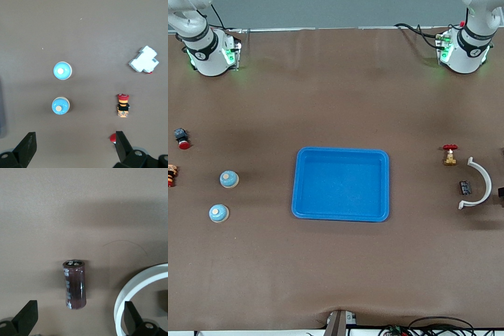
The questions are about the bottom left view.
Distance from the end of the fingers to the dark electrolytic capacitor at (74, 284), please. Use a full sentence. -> The dark electrolytic capacitor at (74, 284) is located 33 millimetres from the end effector's fingertips.
